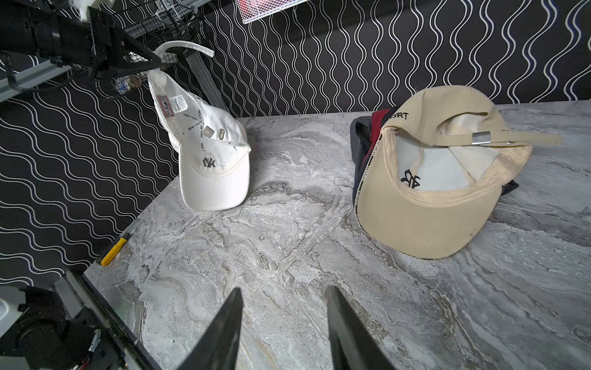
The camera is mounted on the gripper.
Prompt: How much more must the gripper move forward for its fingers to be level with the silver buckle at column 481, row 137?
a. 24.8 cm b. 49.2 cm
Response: a

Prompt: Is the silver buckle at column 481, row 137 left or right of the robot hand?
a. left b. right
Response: b

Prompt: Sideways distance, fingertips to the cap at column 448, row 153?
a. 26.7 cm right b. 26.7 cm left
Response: a

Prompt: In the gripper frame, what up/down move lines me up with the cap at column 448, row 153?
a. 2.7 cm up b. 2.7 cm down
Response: b

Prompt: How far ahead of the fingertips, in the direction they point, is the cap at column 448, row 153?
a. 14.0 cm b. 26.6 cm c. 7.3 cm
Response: b

